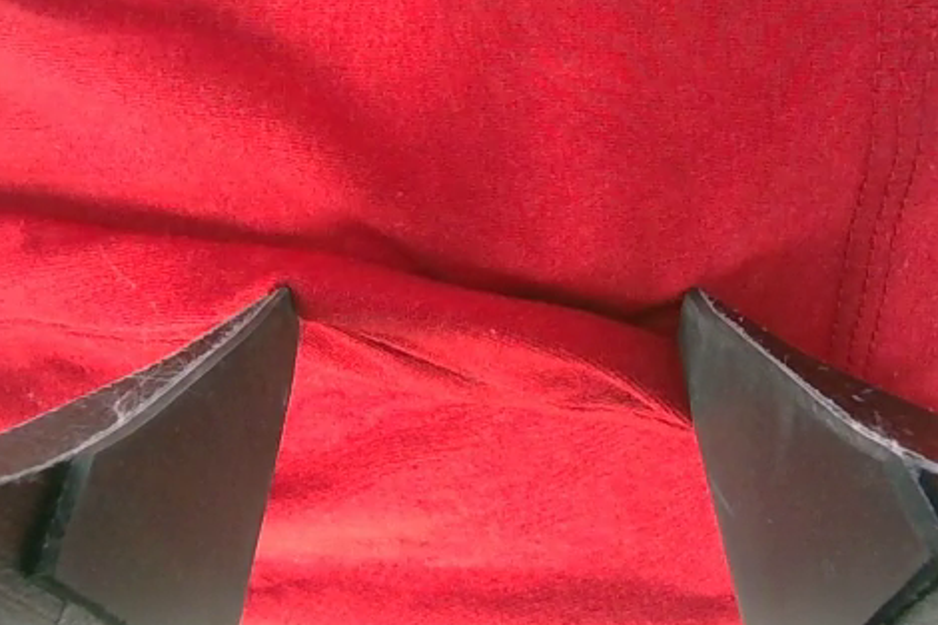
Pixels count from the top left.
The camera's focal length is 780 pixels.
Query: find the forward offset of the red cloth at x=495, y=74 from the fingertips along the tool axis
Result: approximately 25 mm
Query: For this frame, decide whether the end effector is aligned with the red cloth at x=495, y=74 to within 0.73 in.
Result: no
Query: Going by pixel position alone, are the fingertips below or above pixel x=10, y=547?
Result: above
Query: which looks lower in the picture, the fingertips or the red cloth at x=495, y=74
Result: the fingertips
